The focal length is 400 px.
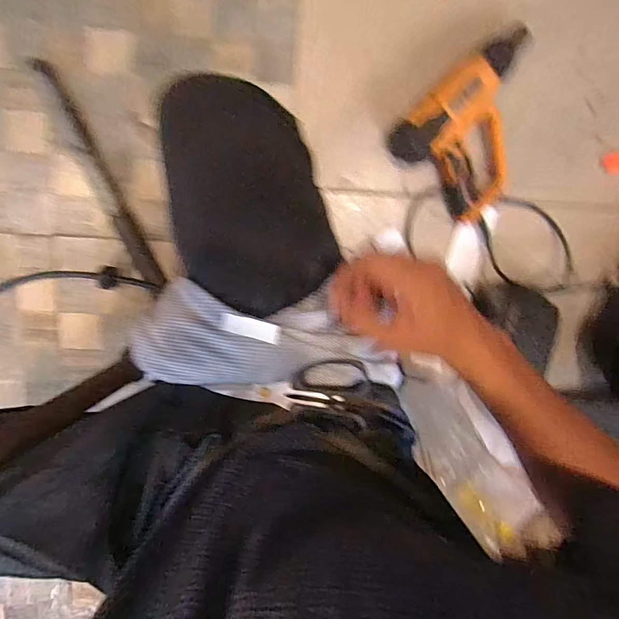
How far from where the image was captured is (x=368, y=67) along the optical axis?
2.189 feet

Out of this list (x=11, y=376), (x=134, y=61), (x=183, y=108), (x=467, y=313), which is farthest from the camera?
(x=11, y=376)

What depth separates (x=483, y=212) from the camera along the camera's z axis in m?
0.673

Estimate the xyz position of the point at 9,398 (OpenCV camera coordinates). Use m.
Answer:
(-0.533, 0.159, 0.712)

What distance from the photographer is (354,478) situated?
1.045ft

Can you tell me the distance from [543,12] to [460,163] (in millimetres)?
268

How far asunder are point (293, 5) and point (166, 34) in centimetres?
20.4

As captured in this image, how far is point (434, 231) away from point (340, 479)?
19.75 inches

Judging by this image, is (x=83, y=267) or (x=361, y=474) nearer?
(x=361, y=474)

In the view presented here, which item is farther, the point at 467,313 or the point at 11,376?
the point at 11,376

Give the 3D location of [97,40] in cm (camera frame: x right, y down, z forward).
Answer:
(-32.5, -41.2, 61.5)

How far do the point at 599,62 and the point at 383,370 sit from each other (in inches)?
24.48

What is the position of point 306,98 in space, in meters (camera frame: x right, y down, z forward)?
(-0.005, -0.351, 0.666)

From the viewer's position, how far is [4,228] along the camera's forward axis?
2.213 feet

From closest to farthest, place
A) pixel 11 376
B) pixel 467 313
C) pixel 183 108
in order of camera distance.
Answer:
pixel 467 313 → pixel 183 108 → pixel 11 376

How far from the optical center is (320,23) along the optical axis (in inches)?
25.44

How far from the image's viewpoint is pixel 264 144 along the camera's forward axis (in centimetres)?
43.0

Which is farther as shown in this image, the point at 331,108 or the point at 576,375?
the point at 576,375

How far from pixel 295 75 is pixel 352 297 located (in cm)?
50.2

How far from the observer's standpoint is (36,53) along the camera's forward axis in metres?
0.637

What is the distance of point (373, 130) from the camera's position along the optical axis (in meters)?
0.675

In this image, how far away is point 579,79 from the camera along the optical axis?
2.112ft

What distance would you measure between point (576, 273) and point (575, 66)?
335mm
